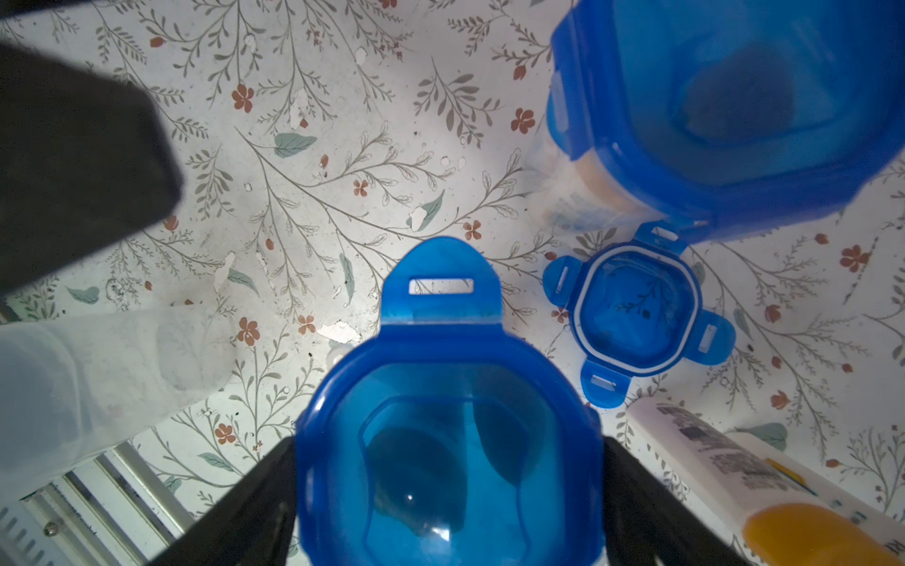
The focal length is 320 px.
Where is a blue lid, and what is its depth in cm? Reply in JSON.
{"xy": [466, 494], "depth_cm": 8.5}
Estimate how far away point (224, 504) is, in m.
0.068
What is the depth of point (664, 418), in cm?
19.4
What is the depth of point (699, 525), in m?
0.063
